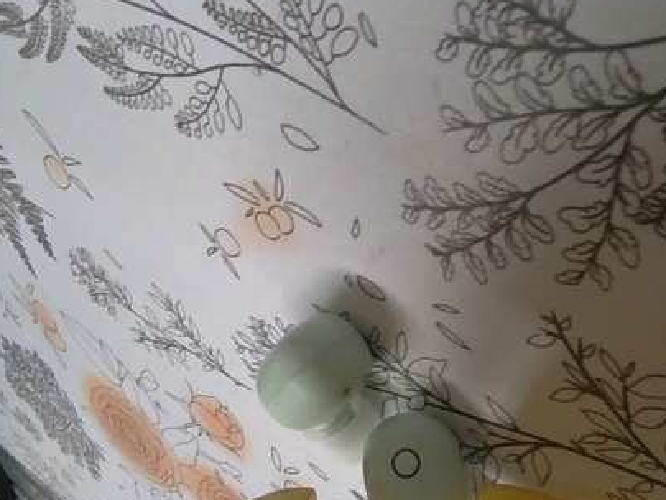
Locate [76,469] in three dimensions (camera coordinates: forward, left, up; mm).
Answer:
(260, 101, -87)

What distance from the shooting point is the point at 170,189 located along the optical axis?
0.381 ft

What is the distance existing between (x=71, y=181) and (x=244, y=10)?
0.236 feet

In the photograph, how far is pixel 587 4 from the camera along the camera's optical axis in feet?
0.185

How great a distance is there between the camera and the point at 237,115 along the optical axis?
0.312 ft

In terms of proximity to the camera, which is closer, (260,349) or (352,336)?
(352,336)

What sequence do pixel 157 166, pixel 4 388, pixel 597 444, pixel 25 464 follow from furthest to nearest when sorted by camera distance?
1. pixel 25 464
2. pixel 4 388
3. pixel 157 166
4. pixel 597 444

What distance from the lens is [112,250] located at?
14.3 centimetres

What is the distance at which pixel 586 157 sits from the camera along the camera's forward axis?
63mm

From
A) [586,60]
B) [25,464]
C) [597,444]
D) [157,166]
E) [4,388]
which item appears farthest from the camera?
[25,464]

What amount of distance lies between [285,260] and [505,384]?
40 mm

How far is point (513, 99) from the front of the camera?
0.065 meters

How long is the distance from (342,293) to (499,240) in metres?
0.031

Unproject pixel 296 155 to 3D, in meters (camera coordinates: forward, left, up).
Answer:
(0.091, 0.005, 0.013)

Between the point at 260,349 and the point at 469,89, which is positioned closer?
the point at 469,89

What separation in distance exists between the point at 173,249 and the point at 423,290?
0.189 feet

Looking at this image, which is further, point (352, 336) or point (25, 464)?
point (25, 464)

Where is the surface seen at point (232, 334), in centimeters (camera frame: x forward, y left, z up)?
(12.7, 1.9, -1.7)

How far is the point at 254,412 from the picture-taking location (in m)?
0.137

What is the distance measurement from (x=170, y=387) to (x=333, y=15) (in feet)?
0.362

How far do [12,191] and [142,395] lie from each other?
6.1cm

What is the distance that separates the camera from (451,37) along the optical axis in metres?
0.067

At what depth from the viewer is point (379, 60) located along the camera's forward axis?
2.93 inches
